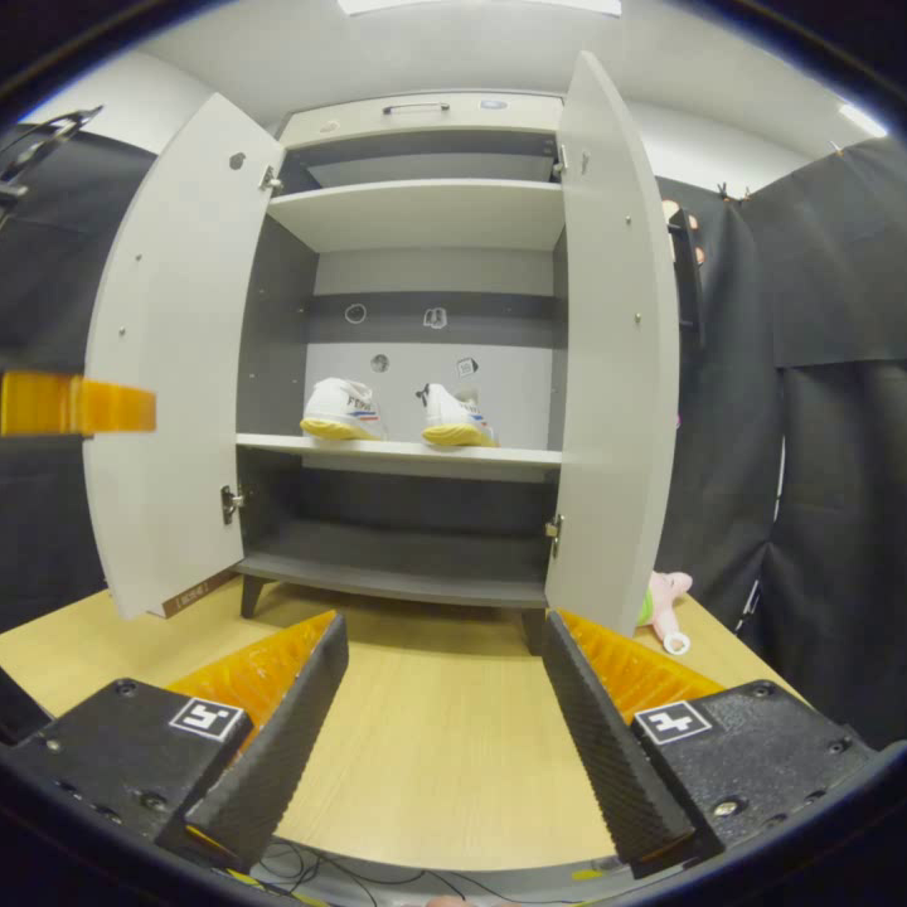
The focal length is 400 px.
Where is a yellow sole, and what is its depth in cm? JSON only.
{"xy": [455, 436], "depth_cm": 47.4}
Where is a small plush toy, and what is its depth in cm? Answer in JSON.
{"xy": [668, 583], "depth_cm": 66.6}
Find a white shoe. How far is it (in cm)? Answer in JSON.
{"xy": [343, 413], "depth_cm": 47.9}
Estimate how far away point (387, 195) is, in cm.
50.6
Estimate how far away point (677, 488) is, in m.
0.97
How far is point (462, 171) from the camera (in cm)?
59.6
